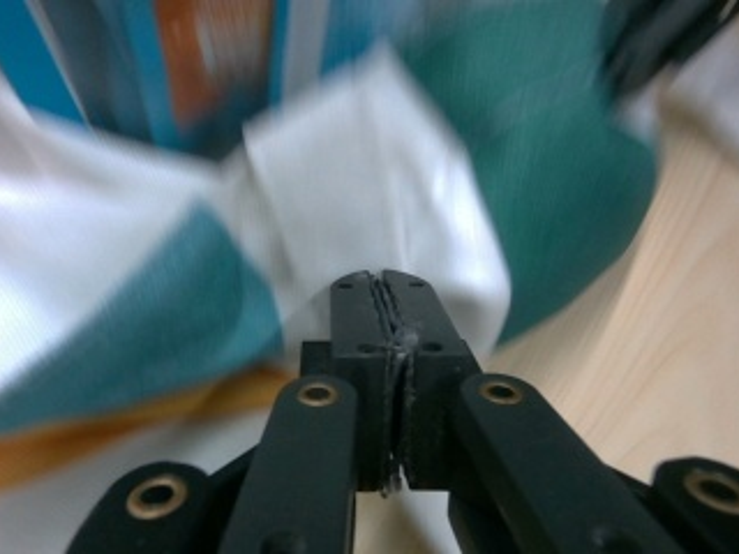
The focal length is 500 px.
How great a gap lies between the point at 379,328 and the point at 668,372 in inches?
4.24

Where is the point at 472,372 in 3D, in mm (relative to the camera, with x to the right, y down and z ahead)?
(16, 15, 80)

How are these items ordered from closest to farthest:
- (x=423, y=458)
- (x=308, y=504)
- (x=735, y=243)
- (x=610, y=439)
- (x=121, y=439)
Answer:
(x=308, y=504) < (x=423, y=458) < (x=121, y=439) < (x=610, y=439) < (x=735, y=243)

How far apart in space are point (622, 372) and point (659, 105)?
0.436 ft

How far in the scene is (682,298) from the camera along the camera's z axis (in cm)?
16.5

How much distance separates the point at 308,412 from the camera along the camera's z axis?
6.7cm

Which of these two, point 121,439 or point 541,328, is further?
point 541,328

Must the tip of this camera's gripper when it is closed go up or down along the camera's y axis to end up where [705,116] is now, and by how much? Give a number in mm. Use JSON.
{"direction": "up", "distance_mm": 75}

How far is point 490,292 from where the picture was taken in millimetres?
112

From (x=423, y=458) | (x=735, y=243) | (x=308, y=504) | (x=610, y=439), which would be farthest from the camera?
(x=735, y=243)

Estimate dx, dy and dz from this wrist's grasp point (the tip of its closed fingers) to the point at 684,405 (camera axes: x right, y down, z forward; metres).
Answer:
(0.086, 0.028, 0.031)

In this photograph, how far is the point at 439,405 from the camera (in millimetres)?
79

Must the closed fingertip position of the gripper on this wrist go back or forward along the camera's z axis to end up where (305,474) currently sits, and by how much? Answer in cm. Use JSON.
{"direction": "back", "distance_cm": 5.8}

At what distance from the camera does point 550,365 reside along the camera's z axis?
0.15 meters

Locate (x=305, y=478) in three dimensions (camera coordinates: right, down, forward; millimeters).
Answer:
(-7, 23, 55)

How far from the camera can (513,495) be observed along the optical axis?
55mm

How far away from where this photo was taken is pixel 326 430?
6.3cm

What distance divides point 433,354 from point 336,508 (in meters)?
0.03

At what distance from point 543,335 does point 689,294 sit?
5.4 cm

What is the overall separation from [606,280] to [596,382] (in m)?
0.04

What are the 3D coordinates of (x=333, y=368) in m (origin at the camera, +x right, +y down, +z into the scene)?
(-0.006, 0.014, 0.079)

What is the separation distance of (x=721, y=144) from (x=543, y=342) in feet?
0.42

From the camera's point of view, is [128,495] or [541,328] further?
[541,328]

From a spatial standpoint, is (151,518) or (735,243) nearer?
(151,518)

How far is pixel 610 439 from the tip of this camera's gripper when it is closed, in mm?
76

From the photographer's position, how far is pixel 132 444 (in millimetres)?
104

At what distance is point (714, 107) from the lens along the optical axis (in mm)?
222
